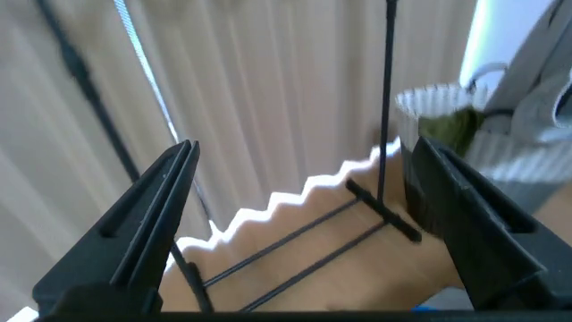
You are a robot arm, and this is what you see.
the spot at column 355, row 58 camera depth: 107.1cm
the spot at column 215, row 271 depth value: 105.0cm
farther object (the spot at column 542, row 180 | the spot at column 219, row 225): the spot at column 219, row 225
